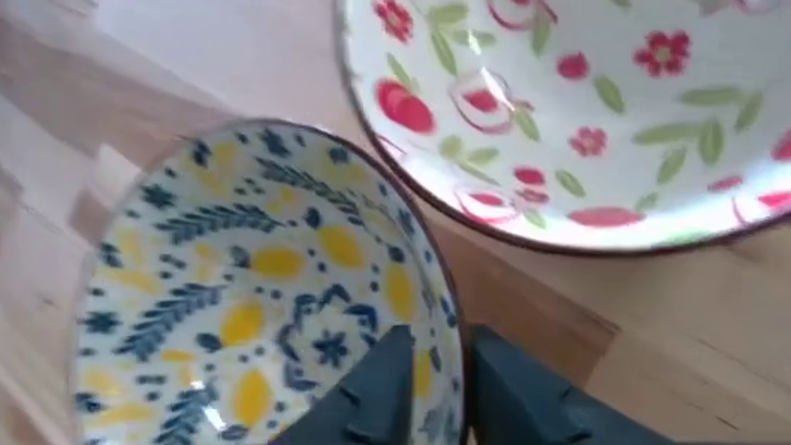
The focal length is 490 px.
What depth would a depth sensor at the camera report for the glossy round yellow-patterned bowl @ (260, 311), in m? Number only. 0.165
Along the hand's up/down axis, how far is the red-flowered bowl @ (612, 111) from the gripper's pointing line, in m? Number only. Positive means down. -0.047
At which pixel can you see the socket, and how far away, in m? no socket in view
